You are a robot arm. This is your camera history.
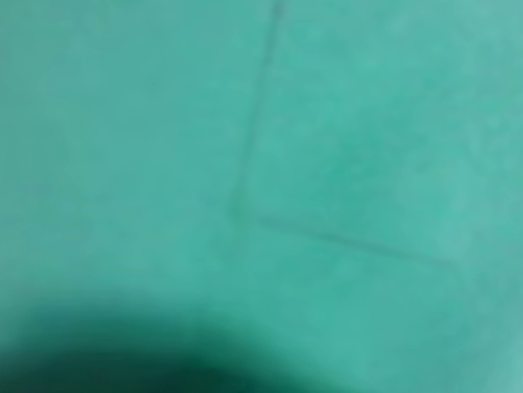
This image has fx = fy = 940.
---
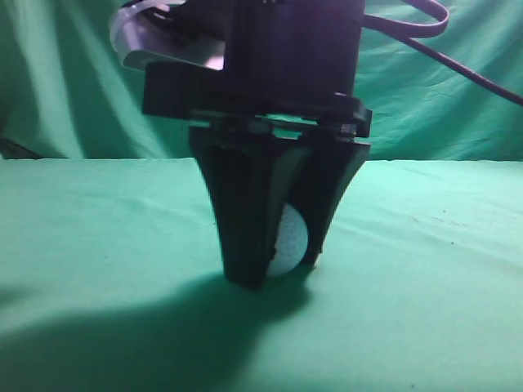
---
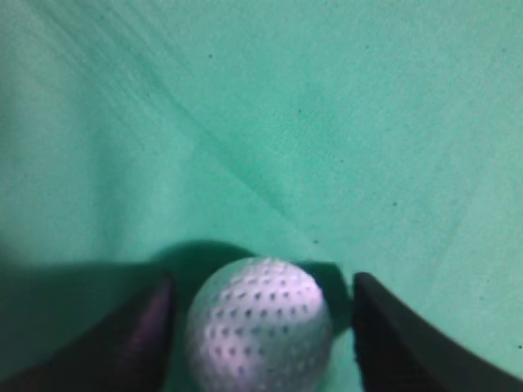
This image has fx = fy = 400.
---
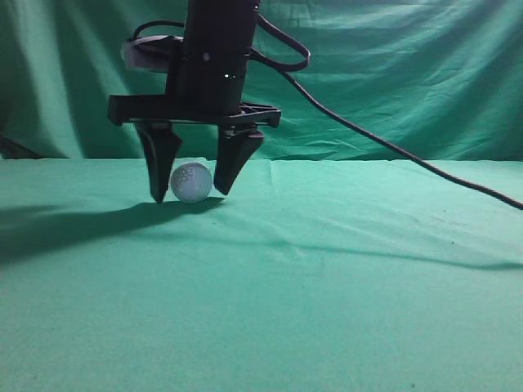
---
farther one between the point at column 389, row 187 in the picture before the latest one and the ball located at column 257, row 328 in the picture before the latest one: The point at column 389, row 187 in the picture before the latest one.
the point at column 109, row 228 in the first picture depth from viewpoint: 5 inches.
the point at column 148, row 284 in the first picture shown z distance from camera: 5 inches.
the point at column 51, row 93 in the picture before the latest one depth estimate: 6 inches.
